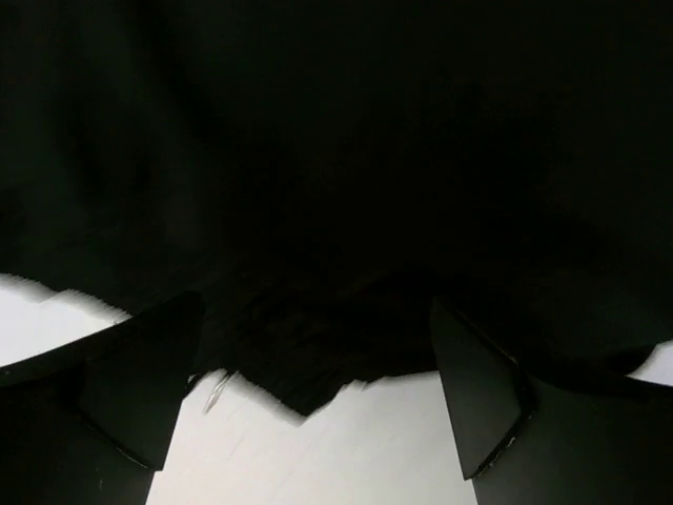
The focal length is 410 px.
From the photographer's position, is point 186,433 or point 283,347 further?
point 186,433

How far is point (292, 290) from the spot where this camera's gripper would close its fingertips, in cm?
4.4

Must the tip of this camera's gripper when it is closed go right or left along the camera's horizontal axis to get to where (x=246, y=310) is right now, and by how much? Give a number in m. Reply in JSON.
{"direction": "left", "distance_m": 0.034}

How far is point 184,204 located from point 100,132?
44 mm

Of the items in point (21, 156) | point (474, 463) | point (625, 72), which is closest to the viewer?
point (474, 463)

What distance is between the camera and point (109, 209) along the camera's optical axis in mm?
183

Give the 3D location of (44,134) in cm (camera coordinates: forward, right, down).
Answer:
(17.1, -11.9, -5.1)

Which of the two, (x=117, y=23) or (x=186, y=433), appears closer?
(x=117, y=23)

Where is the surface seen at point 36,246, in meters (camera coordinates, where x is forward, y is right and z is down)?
(0.194, -0.139, -0.005)

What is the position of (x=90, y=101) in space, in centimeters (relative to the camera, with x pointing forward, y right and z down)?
(16.3, -9.5, -6.2)

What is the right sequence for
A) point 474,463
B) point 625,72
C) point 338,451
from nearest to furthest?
point 474,463
point 625,72
point 338,451

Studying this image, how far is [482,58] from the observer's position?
136 millimetres

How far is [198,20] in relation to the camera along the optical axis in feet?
0.451

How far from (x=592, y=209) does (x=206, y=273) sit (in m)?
0.163

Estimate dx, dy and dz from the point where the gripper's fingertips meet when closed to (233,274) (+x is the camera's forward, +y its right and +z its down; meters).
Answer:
(0.041, -0.038, -0.009)

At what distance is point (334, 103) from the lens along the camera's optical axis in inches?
5.83

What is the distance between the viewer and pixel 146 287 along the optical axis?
0.652 ft

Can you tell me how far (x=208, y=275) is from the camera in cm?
19.1

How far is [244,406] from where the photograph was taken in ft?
0.821

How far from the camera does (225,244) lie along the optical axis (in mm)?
183

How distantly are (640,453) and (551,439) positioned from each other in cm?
1.6

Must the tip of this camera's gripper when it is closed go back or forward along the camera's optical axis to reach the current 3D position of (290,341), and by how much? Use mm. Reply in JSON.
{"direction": "forward", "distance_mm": 56}

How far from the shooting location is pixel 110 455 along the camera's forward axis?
9.1 centimetres

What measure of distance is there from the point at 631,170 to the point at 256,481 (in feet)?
0.940

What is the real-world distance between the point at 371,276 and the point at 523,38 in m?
0.104

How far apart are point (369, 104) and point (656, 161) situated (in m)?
0.102

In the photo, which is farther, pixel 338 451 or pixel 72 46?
pixel 338 451
